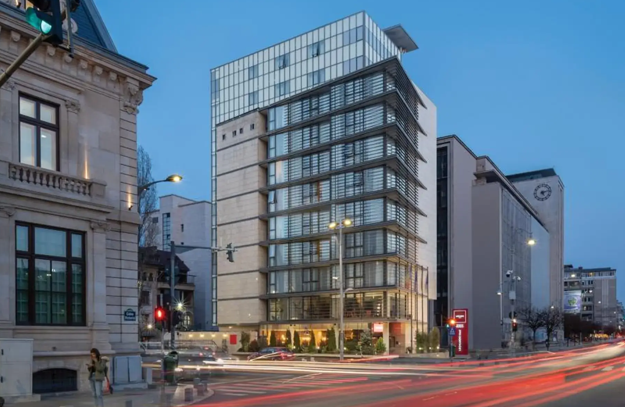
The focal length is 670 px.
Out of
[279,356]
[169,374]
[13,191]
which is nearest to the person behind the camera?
[13,191]

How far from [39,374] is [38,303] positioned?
7.60 feet

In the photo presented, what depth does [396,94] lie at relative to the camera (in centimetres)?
6934

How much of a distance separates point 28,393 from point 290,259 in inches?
2291

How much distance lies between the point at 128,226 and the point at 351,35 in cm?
5552

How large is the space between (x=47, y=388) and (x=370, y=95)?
53.1m

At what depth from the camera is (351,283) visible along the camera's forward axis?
243 feet

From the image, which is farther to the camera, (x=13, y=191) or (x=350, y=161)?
(x=350, y=161)

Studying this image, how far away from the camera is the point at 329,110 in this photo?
7539 cm

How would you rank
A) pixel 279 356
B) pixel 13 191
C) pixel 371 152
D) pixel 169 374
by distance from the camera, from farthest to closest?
pixel 371 152, pixel 279 356, pixel 169 374, pixel 13 191

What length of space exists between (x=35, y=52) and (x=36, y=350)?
1009 cm

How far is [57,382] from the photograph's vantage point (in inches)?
924

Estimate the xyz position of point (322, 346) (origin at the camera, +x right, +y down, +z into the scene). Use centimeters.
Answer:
(113, 1471, 7111)

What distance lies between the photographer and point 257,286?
3192 inches

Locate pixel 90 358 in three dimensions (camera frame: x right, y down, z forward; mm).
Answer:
(-7395, 5152, 23299)

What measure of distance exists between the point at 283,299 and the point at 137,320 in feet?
176

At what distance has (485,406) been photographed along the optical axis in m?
18.8

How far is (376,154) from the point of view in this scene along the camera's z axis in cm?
7016

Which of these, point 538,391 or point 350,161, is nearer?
point 538,391

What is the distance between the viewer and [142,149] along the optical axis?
63.2m

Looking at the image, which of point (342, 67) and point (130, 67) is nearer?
point (130, 67)

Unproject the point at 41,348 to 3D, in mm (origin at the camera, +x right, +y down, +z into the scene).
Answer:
(-8848, 4688, 22836)

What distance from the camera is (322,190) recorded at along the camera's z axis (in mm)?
76060
